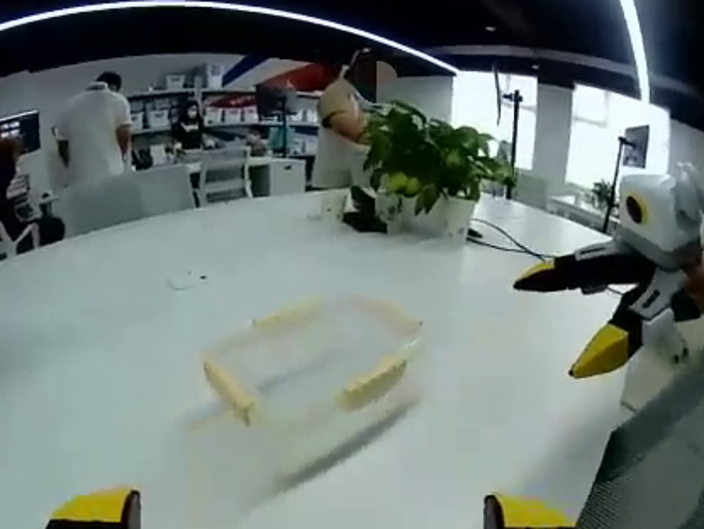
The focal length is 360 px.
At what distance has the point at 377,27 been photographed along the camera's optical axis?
16.092 ft

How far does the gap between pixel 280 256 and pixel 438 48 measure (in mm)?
6345

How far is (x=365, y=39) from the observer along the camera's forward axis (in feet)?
18.94

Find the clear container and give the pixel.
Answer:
(314,360)

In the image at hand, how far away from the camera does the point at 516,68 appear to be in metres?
4.84

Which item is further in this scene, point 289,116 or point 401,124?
point 289,116

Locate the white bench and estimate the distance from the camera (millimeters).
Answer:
(119, 353), 344 millimeters

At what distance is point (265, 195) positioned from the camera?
135.49 inches

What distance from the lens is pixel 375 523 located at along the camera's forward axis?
19.6 centimetres

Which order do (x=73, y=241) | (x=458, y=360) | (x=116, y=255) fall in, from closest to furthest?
(x=458, y=360) < (x=116, y=255) < (x=73, y=241)

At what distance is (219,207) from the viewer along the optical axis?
1.08 m

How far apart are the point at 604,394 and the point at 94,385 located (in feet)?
1.95

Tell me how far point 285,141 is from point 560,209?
3.31m

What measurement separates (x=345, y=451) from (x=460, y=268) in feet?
1.67

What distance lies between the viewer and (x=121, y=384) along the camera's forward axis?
0.30 meters

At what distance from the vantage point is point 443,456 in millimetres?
258

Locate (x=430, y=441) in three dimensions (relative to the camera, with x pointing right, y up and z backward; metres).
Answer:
(0.070, -0.147, -0.274)

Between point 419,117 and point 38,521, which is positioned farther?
point 419,117

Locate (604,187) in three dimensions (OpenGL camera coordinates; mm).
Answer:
(2787, 989, -3196)
